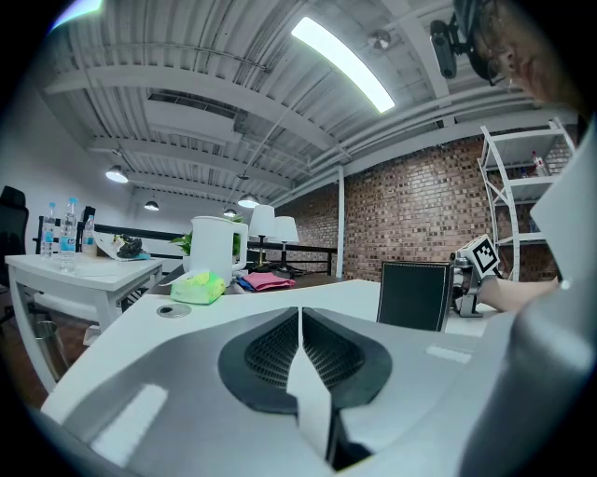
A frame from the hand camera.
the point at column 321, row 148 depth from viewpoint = 2.30 m
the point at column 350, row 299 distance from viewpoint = 0.38 m
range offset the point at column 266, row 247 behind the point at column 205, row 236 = 1.18 m
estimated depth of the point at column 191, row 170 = 3.32 m
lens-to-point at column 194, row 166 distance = 3.14 m
